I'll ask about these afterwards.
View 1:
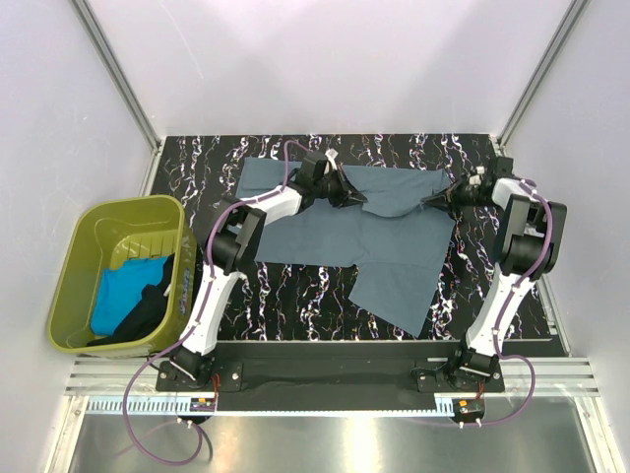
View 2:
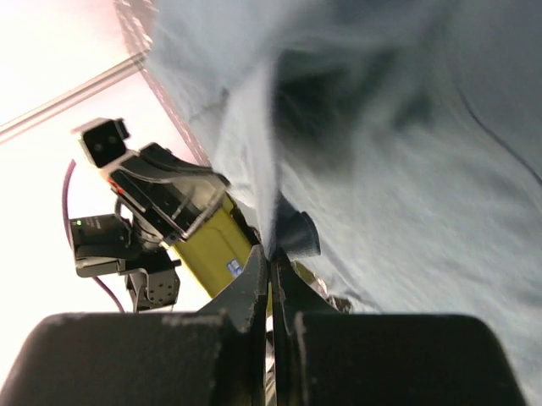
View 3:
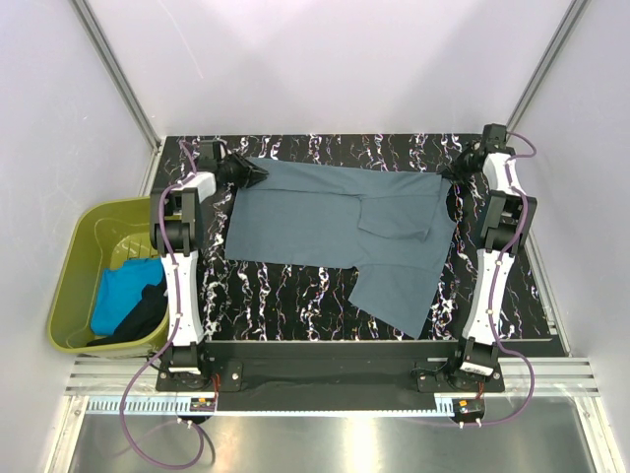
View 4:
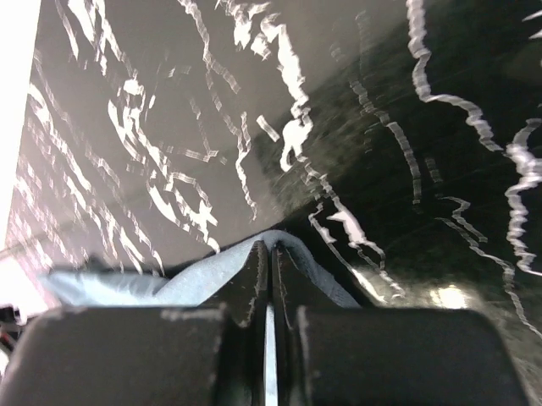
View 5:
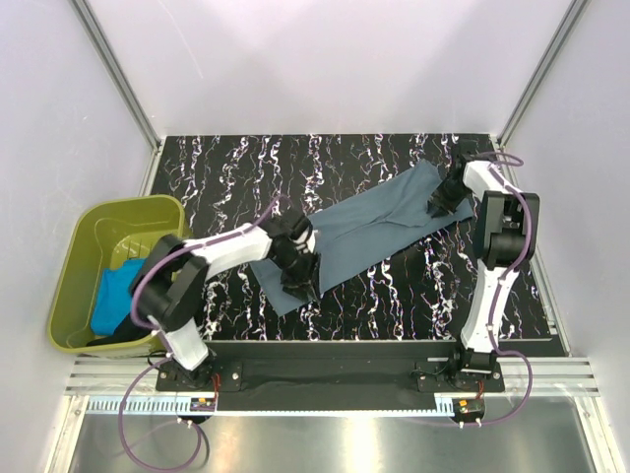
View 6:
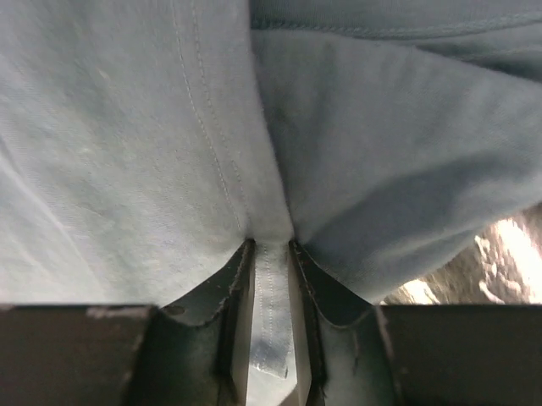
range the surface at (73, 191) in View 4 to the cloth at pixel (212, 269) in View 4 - 19.0 cm
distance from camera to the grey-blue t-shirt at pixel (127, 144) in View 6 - 13.5 cm
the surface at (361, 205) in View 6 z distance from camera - 12.7 cm
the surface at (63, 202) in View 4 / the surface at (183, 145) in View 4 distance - 24.2 cm
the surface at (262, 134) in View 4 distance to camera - 12.9 cm
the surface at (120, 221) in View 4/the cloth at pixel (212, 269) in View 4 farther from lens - the surface at (120, 221) in View 4
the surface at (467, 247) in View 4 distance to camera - 9.8 cm
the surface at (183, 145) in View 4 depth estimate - 16.4 cm
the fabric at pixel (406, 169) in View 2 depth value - 15.1 cm
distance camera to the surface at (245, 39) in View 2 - 21.2 cm
